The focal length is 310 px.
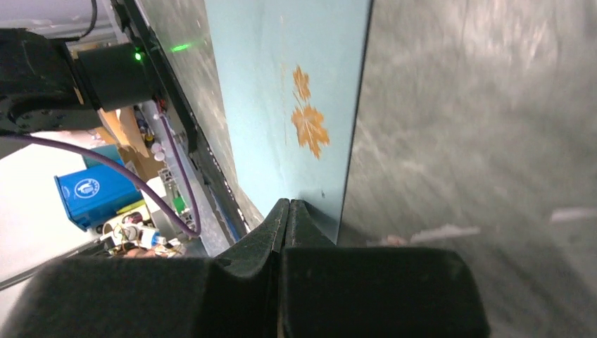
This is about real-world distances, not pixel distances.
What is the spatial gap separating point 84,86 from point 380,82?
311 mm

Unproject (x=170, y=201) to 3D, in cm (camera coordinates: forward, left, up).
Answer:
(91.6, 40.1, -10.1)

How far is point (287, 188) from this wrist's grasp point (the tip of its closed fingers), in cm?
1.1

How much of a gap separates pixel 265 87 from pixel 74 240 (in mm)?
2837

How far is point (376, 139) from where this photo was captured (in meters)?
0.089

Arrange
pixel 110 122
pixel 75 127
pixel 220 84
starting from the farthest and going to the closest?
pixel 110 122 → pixel 75 127 → pixel 220 84

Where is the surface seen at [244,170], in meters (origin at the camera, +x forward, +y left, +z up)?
(0.209, 0.041, -0.002)

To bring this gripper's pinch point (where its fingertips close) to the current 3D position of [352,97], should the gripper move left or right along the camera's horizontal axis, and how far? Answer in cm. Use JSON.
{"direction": "right", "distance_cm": 2.0}

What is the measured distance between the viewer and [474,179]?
6.8 cm

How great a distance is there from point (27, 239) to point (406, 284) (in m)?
2.956

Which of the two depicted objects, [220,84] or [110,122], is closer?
[220,84]

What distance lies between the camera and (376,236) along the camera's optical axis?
0.108m

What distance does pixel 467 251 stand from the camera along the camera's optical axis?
77mm

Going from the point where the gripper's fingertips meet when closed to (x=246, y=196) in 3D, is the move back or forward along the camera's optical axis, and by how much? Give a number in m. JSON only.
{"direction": "forward", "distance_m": 0.087}

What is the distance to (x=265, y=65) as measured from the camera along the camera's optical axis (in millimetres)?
126

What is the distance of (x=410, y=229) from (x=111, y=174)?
2.730 m

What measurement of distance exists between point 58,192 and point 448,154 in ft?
9.465

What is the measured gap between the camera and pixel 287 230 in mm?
102

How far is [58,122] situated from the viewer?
0.277m

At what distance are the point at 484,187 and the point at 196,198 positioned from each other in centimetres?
45.5

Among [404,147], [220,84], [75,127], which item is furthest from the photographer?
[75,127]

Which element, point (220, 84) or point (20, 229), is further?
point (20, 229)

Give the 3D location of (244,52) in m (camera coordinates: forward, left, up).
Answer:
(0.138, 0.027, 0.052)

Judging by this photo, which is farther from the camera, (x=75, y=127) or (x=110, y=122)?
(x=110, y=122)

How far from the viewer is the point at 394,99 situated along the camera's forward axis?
78 mm

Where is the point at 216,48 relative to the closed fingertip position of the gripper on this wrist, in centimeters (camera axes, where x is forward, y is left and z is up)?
(1.8, 4.2, 8.4)

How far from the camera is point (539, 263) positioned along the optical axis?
2.46 inches
